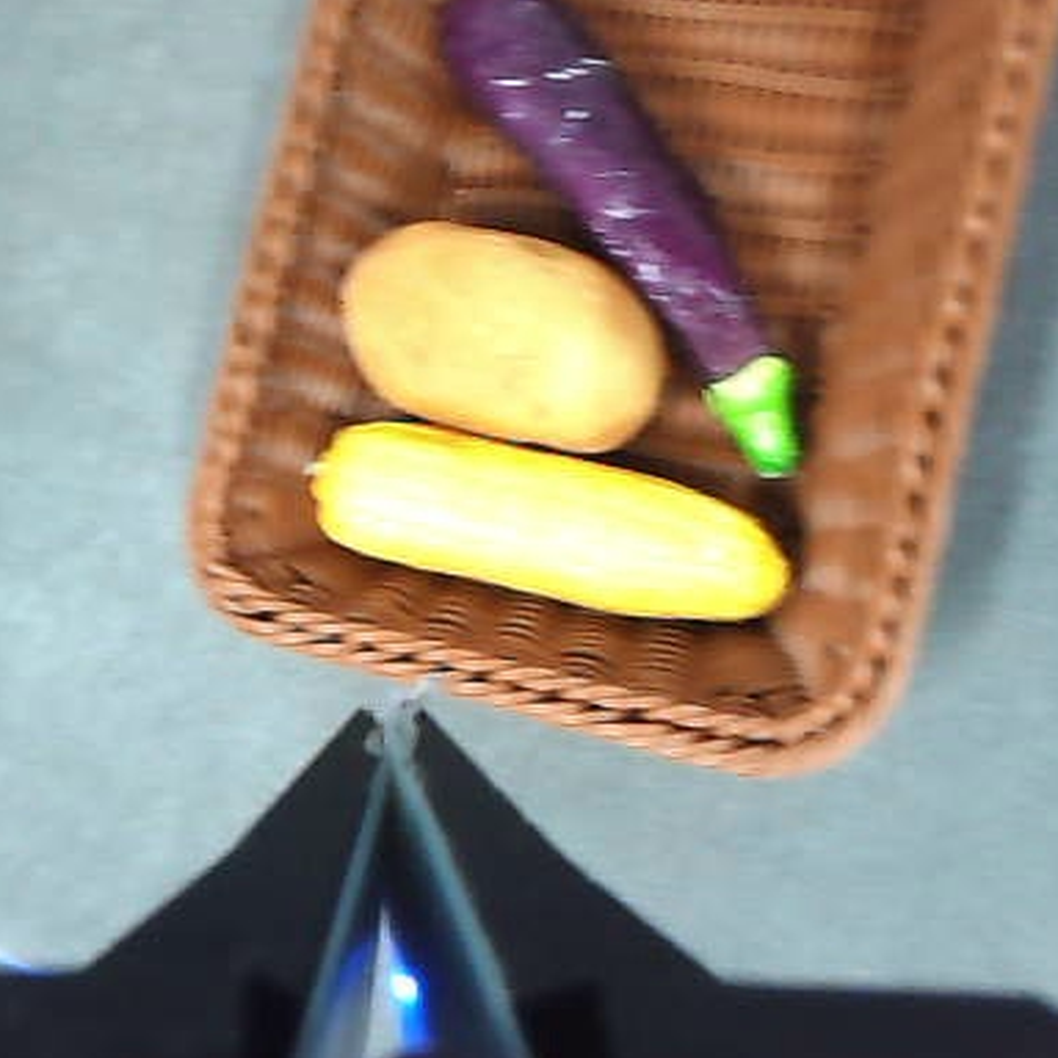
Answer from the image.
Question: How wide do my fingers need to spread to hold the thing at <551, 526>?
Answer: Around 3.8 cm.

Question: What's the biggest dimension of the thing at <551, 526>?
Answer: Around 13.4 cm.

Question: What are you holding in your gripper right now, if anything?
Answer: Nothing

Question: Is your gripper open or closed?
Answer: My gripper is closed, with its fingertips together.

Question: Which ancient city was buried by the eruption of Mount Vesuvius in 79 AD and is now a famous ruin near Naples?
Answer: Pompeii

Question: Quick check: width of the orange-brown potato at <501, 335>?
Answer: Around 5.3 cm.

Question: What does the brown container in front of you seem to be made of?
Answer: Woven wicker

